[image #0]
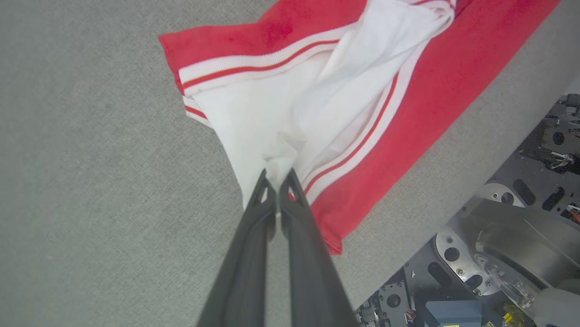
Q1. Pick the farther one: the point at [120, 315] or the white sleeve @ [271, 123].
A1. the point at [120, 315]

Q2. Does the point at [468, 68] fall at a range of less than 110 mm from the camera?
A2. no

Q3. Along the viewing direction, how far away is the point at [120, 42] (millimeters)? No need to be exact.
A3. 184 mm

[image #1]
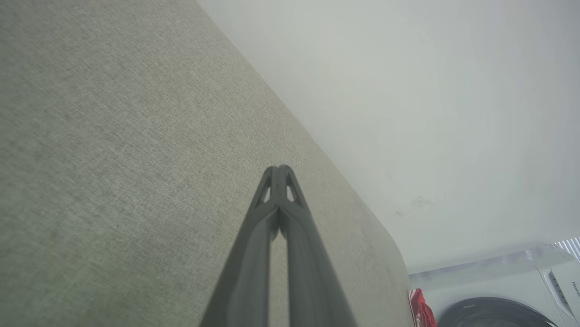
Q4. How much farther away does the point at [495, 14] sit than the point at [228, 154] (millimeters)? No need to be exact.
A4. 244 mm

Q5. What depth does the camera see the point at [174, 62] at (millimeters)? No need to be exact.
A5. 231 mm

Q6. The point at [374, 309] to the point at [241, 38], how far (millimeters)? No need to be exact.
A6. 672 mm

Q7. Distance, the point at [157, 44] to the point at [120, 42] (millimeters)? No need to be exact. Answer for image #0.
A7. 35 mm

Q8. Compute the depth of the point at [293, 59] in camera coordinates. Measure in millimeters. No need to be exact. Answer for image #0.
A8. 170 mm

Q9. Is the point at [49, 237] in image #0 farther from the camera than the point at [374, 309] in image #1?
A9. no

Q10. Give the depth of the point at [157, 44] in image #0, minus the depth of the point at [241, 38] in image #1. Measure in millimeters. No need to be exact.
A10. -414 mm

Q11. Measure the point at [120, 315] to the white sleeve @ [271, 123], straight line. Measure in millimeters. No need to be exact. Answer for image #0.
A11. 224 mm

